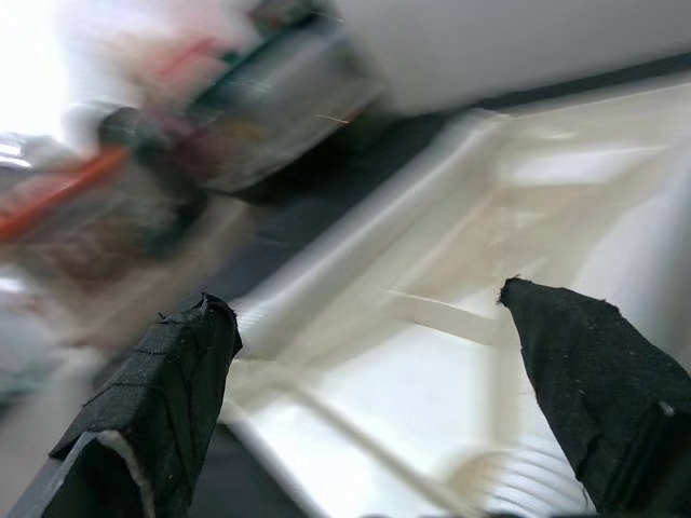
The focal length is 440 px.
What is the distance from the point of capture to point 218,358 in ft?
0.310

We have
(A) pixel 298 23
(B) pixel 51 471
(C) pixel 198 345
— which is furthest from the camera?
(A) pixel 298 23

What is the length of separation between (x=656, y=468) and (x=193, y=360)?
76 millimetres

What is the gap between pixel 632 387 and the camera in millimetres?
65

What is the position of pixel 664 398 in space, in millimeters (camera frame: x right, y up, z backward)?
(44, -19, -61)

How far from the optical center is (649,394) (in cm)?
6.2

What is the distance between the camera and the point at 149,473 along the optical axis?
0.067m

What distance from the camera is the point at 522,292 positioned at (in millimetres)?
101

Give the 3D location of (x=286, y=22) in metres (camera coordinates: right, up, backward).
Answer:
(-0.135, 0.516, -0.946)

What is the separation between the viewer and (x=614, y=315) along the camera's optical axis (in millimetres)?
79

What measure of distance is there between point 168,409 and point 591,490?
7.2cm

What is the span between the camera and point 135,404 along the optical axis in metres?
0.064

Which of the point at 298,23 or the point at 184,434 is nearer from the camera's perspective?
the point at 184,434

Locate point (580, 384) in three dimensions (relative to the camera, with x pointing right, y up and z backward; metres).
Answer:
(0.041, -0.022, -0.078)

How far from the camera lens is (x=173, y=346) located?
0.250 feet

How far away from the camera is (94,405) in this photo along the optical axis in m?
0.066

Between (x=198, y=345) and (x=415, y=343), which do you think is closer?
(x=198, y=345)

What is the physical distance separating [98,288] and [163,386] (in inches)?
41.19

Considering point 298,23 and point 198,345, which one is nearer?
point 198,345

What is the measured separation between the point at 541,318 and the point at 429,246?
364 millimetres

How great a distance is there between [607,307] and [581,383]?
15mm

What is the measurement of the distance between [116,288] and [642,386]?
3.568ft

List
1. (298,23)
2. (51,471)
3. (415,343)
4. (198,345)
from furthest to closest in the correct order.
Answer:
1. (298,23)
2. (415,343)
3. (198,345)
4. (51,471)
